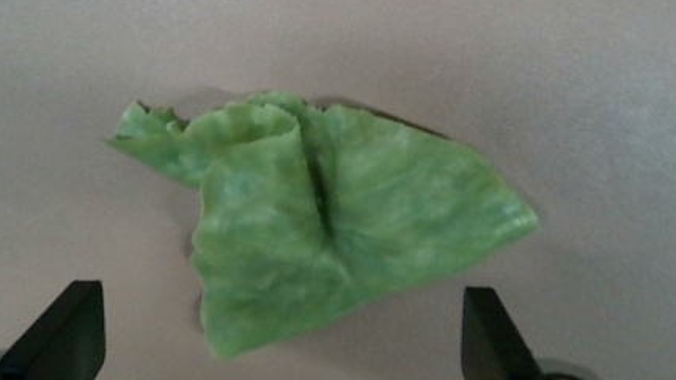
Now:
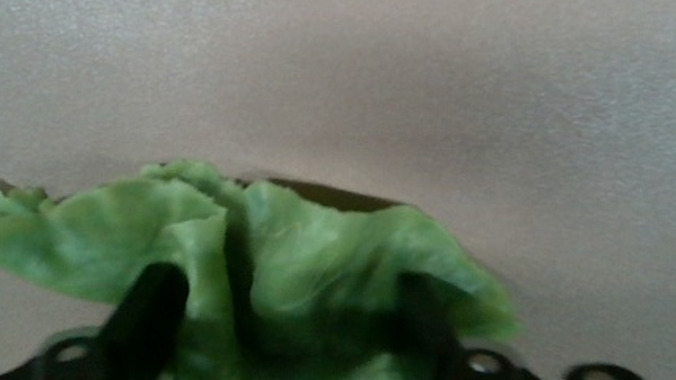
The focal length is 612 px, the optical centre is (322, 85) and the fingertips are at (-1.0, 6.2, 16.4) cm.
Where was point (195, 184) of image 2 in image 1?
[285, 107]
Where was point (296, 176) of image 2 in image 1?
[364, 103]
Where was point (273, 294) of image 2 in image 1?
[351, 181]
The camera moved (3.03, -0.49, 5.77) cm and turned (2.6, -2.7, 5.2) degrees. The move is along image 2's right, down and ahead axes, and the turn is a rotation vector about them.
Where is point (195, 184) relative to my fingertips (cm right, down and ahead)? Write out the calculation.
Match in image 1: (285, 107)
Lens distortion: small
Without the rotation = (285, 107) rotated by (-2.6, 2.7, -5.2) degrees = (317, 137)
Shift in x = 317 - 195 = 122 px
Pixels from centre = 317 - 322 = -5 px
Depth = (focal length * move right - pixels from centre * move ahead) / shift = (612 * 3.03 - (-5) * 5.77) / 122 = (1854.36 - (-28.85)) / 122 = 1883.21 / 122 = 15.4 cm
Right of the camera = (x - centre x) * depth / focal length = (195 - 322) * 15.4 / 612 = -3.2 cm
Down from the camera = (y - centre y) * depth / focal length = (184 - 85) * 15.4 / 612 = 2.5 cm
Offset = (right, down, depth) - fingertips = (-3.2, 2.5, 15.4) - (-1.0, 6.2, 16.4) = (-2.2, -3.7, -1.0) cm
Would closing now pinch that exact spot? no
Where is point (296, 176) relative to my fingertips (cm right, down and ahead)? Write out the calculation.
Match in image 1: (364, 103)
Lens distortion: small
Without the rotation = (364, 103) rotated by (-2.6, 2.7, -5.2) degrees = (396, 126)
Shift in x = 396 - 296 = 100 px
Pixels from centre = 396 - 322 = 74 px
Depth = (focal length * move right - pixels from centre * move ahead) / shift = (612 * 3.03 - 74 * 5.77) / 100 = (1854.36 - 426.98) / 100 = 1427.38 / 100 = 14.3 cm
Right of the camera = (x - centre x) * depth / focal length = (296 - 322) * 14.3 / 612 = -0.6 cm
Down from the camera = (y - centre y) * depth / focal length = (176 - 85) * 14.3 / 612 = 2.1 cm
Offset = (right, down, depth) - fingertips = (-0.6, 2.1, 14.3) - (-1.0, 6.2, 16.4) = (0.4, -4.1, -2.1) cm
Would closing now pinch that exact spot? no
